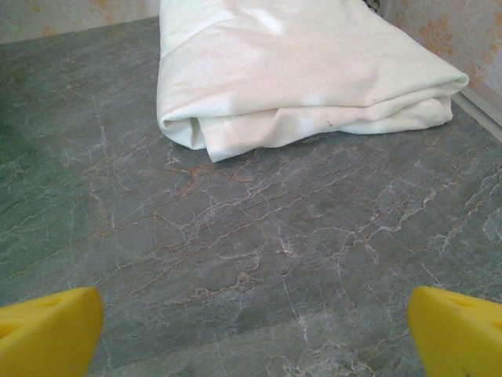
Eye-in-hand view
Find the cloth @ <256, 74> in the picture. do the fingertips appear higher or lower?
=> Lower.
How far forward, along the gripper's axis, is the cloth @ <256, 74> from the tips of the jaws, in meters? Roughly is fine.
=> 0.17 meters.
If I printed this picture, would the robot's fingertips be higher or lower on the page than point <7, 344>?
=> Higher.
